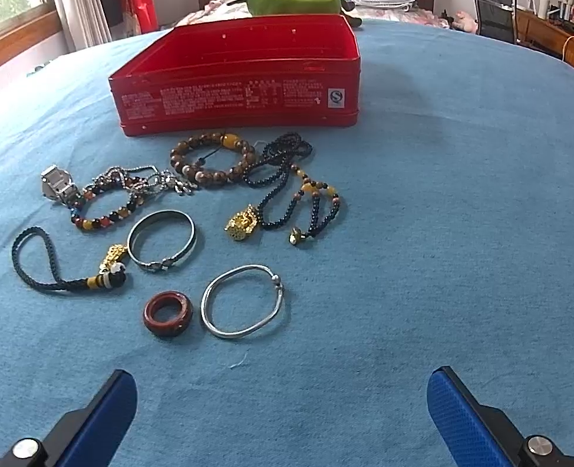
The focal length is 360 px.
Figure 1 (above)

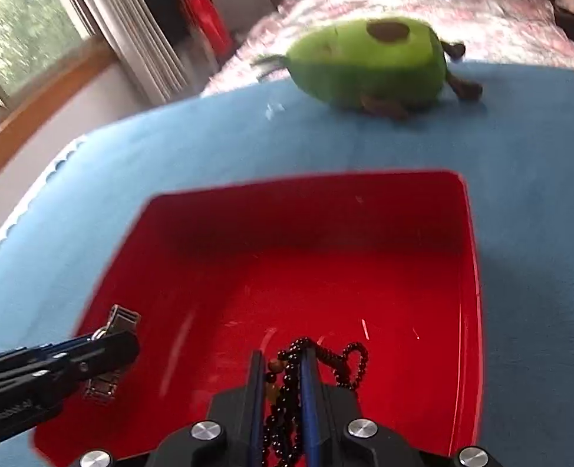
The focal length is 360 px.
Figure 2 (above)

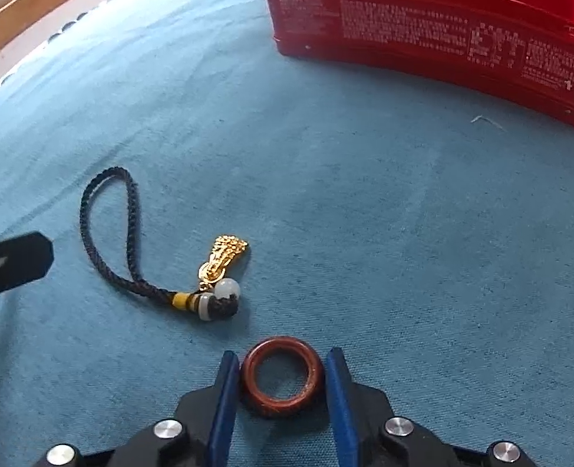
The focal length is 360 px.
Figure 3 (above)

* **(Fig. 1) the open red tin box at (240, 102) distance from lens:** 32.1 centimetres.
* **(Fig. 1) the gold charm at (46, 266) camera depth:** 22.8 centimetres.
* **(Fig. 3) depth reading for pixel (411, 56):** 20.4 centimetres.
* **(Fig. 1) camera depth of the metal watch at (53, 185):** 27.8 centimetres.
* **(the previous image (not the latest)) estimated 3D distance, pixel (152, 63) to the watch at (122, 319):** 188.1 centimetres.
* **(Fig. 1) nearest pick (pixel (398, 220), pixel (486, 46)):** Pixel (398, 220).
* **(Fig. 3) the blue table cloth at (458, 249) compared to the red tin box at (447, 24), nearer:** The blue table cloth.
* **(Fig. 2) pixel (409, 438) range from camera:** 16.9 centimetres.
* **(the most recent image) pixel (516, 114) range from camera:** 18.0 centimetres.
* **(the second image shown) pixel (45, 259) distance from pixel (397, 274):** 45.7 centimetres.
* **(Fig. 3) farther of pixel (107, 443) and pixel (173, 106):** Pixel (173, 106).
